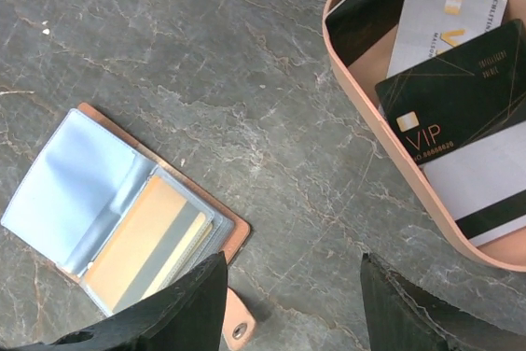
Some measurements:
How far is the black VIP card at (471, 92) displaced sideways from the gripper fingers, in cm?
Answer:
Right: 10.0cm
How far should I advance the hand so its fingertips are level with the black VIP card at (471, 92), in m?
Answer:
~0.116m
